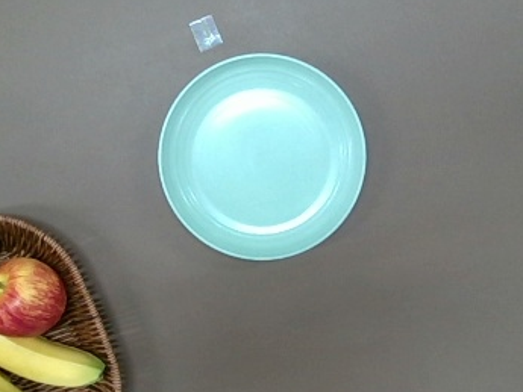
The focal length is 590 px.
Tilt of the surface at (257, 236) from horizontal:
29°
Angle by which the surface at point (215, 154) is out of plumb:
88°
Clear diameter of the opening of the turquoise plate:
0.186 meters
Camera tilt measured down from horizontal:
84°
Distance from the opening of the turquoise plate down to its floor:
0.021 meters
